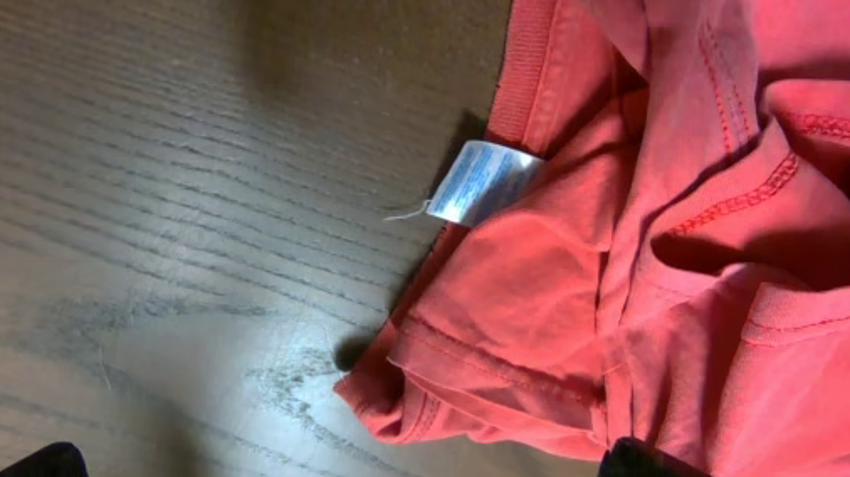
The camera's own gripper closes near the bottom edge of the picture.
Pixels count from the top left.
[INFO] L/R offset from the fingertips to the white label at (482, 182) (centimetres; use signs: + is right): 5.0
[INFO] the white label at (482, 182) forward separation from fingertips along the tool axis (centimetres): 12.2
